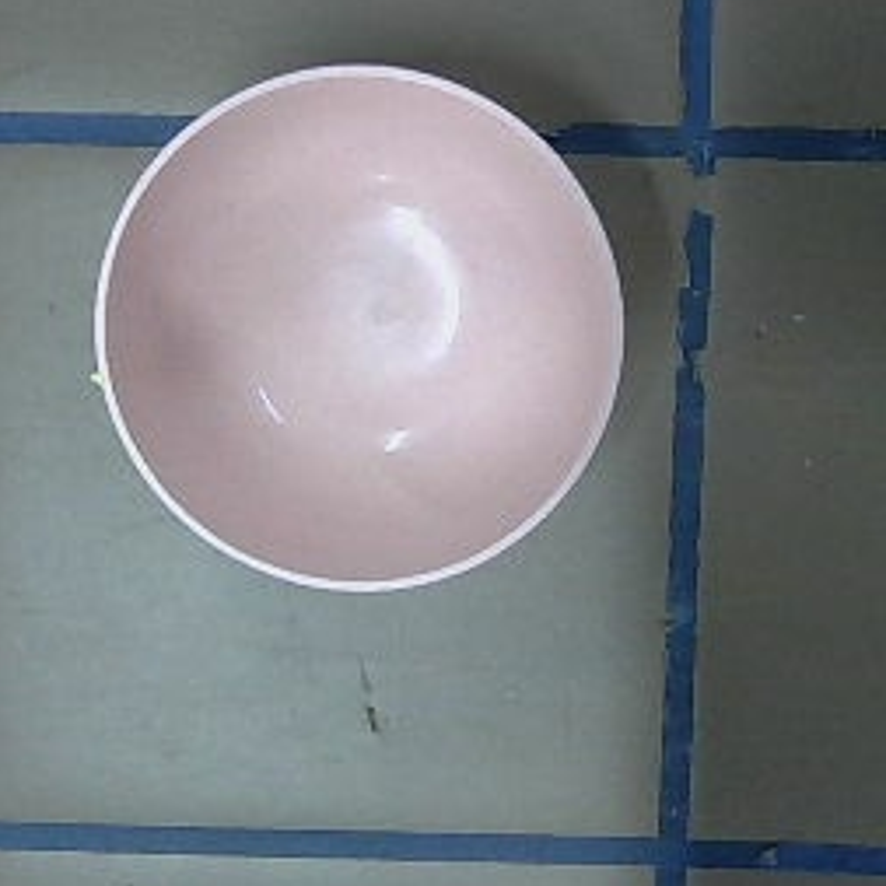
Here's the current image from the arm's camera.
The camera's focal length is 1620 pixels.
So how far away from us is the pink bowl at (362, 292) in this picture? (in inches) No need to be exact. 20 in
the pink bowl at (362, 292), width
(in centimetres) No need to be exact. 15 cm
